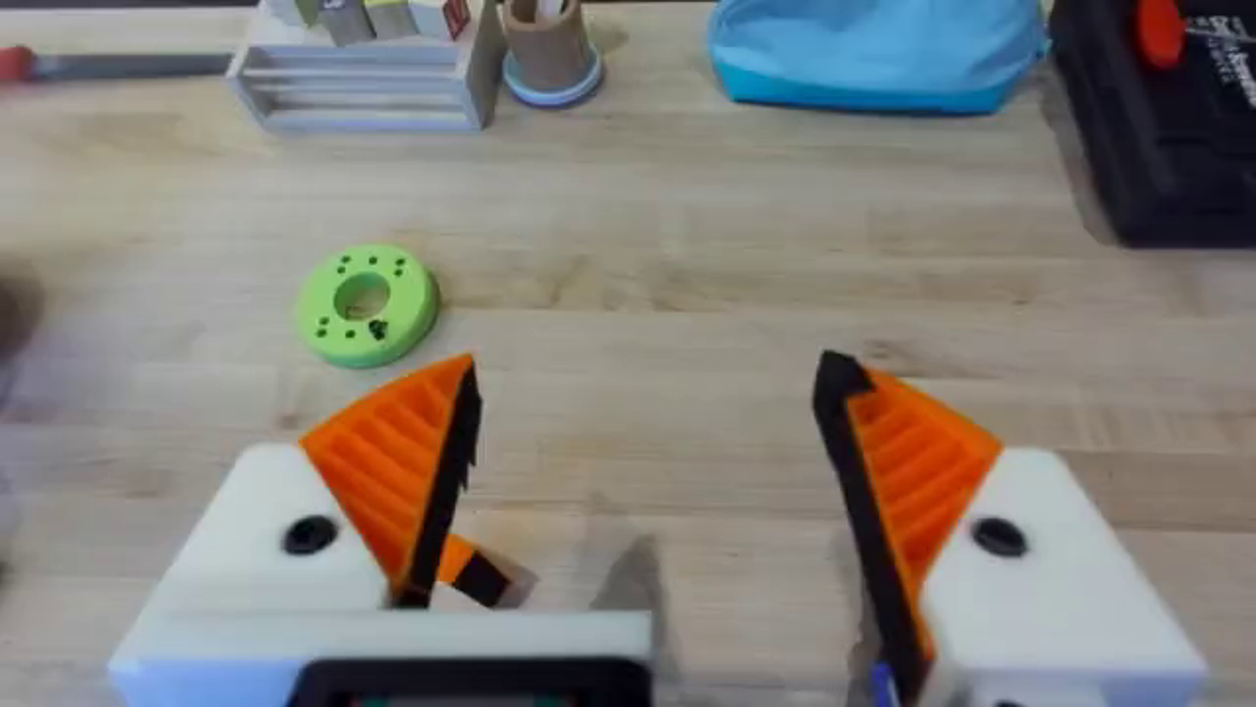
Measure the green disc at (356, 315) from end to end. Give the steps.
Actual size ≈ 8.8 cm
Endpoints: (318, 354), (416, 257)
Size in the image = √((416 - 318)² + (354 - 257)²) = 138 px
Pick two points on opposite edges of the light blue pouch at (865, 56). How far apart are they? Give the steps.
Actual size ≈ 23.6 cm
Endpoints: (711, 56), (1039, 56)
Size in the image = 1039 - 711 = 328 px
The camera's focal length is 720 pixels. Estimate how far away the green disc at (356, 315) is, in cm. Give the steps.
Depth = focal length · actual size / size in the image = 720 · 8.8 / 138 = 45.9 cm
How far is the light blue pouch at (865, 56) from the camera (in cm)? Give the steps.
Depth = focal length · actual size / size in the image = 720 · 23.6 / 328 = 51.8 cm
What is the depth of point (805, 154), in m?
0.538
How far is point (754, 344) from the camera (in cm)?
46.5
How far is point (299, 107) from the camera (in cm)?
57.2
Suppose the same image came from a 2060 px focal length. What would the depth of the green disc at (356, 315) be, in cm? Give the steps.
Depth = focal length · actual size / size in the image = 2060 · 8.8 / 138 = 131.4 cm
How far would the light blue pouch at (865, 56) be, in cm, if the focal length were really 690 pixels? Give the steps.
Depth = focal length · actual size / size in the image = 690 · 23.6 / 328 = 49.6 cm
